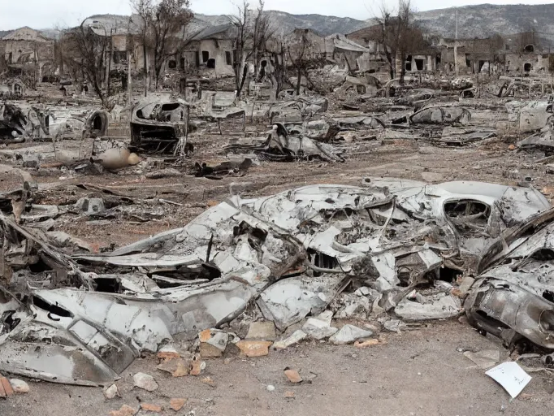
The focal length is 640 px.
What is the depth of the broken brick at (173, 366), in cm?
497.3
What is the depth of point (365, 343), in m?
5.520
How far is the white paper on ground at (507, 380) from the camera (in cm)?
475.8
